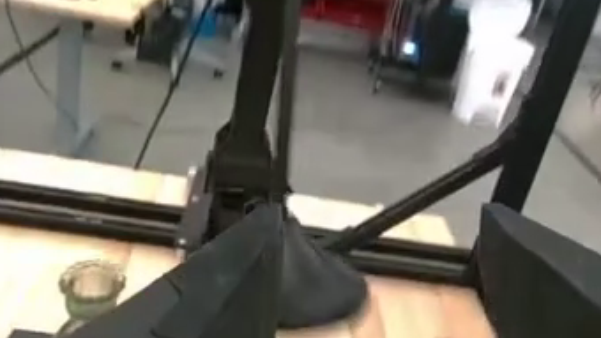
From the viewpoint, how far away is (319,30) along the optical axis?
4.573 metres

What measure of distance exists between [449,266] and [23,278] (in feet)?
1.806

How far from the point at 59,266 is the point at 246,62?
327 mm

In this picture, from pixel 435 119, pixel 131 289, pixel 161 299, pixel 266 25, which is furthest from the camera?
pixel 435 119

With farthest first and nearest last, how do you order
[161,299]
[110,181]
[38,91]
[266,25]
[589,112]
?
[589,112]
[38,91]
[110,181]
[266,25]
[161,299]

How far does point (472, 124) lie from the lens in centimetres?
388.8

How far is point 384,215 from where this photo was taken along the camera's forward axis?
2.485ft

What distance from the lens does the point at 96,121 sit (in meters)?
2.825

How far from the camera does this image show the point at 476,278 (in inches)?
31.68

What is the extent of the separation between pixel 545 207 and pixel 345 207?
7.924 feet

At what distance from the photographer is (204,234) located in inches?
29.52

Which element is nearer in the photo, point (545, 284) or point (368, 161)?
point (545, 284)

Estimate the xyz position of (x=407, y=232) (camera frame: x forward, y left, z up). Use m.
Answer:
(0.902, -0.170, -0.099)

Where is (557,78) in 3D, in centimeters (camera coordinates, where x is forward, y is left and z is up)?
(66.3, -30.9, 10.8)

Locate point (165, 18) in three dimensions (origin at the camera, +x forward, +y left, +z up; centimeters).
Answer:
(267.3, 62.7, 70.4)

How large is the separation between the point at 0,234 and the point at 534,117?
0.673 m

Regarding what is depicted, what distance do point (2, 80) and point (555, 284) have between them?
3347 millimetres

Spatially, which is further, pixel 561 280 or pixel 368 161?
pixel 368 161

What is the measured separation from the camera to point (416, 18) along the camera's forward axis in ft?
13.495

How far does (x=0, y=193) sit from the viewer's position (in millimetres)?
784

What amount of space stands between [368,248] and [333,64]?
3.675 m

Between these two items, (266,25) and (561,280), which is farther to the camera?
(266,25)

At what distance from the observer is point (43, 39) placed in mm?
3472
